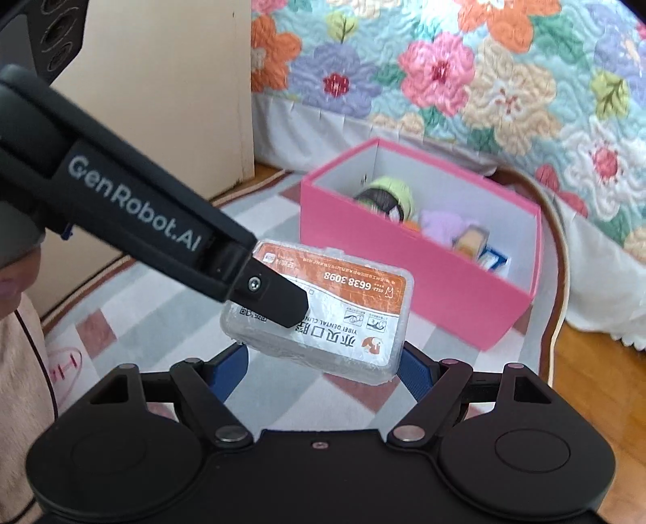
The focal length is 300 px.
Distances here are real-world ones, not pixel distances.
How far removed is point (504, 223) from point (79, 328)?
618 millimetres

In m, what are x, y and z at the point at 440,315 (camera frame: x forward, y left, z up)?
(0.325, -0.138, -0.042)

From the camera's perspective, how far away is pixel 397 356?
120 millimetres

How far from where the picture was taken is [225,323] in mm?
131

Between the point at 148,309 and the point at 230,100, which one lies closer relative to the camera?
the point at 148,309

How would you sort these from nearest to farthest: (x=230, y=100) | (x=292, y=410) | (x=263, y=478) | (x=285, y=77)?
1. (x=263, y=478)
2. (x=292, y=410)
3. (x=230, y=100)
4. (x=285, y=77)

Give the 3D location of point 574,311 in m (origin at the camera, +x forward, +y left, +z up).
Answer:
(0.342, -0.397, -0.050)

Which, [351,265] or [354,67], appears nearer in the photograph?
[351,265]

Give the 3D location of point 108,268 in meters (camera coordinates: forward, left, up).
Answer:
(0.365, 0.311, 0.016)

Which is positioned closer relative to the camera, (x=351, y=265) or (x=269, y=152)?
(x=351, y=265)

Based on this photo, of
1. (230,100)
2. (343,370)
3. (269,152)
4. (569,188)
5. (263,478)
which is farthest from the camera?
(269,152)

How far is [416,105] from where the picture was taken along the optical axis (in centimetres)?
43.9

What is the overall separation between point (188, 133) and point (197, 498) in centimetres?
46.1

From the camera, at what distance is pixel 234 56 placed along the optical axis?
1.167ft

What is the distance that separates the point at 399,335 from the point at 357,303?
0.91 inches

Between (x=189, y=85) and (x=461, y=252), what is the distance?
17.49 inches

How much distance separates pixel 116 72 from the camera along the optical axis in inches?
9.22

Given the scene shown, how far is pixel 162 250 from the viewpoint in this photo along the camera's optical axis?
0.180ft

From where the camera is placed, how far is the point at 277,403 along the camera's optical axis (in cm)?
26.9

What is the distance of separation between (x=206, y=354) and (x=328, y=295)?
21.7 cm

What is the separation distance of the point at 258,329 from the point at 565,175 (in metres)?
0.434

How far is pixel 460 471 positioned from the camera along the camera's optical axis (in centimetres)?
4.3

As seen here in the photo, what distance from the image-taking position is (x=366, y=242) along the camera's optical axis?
0.328 m
